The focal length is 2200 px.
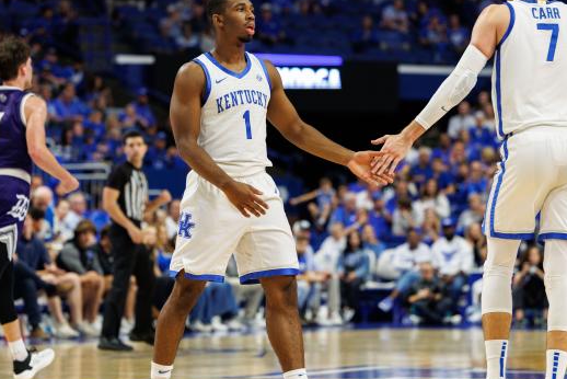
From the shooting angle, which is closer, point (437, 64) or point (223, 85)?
point (223, 85)

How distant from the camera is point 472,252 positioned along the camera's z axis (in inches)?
1349

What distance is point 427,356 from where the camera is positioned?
66.9 feet

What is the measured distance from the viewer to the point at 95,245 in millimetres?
27939

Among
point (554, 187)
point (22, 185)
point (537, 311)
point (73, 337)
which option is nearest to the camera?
point (554, 187)

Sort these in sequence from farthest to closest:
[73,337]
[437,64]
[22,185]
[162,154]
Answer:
[437,64]
[162,154]
[73,337]
[22,185]

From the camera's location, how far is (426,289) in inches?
1335

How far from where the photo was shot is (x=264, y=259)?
11274mm

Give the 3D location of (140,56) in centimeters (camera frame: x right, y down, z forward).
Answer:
(-297, -276, 4581)

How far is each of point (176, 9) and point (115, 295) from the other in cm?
2644

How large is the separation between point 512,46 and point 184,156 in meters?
1.76

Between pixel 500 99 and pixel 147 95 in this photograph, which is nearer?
pixel 500 99

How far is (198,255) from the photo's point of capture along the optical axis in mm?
11206

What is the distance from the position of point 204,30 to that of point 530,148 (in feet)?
118

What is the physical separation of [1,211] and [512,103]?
5.01 meters

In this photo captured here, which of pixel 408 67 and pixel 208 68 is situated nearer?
pixel 208 68

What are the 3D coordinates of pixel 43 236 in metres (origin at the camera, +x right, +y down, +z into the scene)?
(-3.03, 0.59, 27.82)

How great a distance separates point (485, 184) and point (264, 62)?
86.3ft

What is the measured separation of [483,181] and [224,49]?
26946 mm

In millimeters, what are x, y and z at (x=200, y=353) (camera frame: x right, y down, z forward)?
(-828, 1639, 22046)

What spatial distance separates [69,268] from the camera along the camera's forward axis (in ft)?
90.6

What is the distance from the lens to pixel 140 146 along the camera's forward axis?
2182 centimetres

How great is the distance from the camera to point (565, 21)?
11.3 metres
